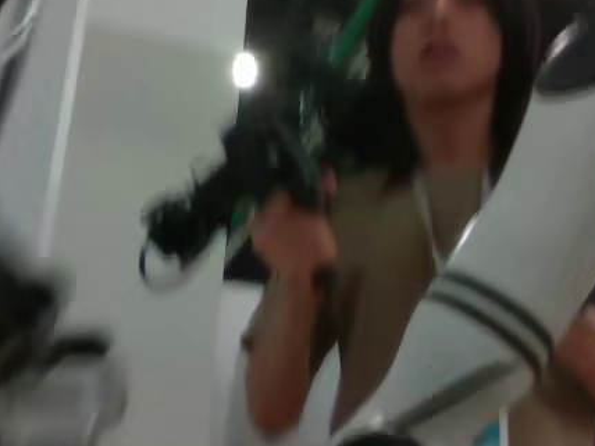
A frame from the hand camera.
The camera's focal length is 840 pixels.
Work out which of the spot at (x=84, y=242) and the spot at (x=10, y=195) is closer to the camera.
spot at (x=10, y=195)
The spot at (x=28, y=225) and the spot at (x=10, y=195): distance, in m?
0.03
Which one is deeper in the image, the spot at (x=41, y=34) or the spot at (x=167, y=295)?
spot at (x=167, y=295)
How far into the scene is the spot at (x=28, y=225), counting from the camera, in m?
0.77
What is the direct line distance between the spot at (x=84, y=242) and the spot at (x=167, y=295), in m?
0.22
Looking at this photo, what's the depth of the spot at (x=203, y=118), in m?
2.09
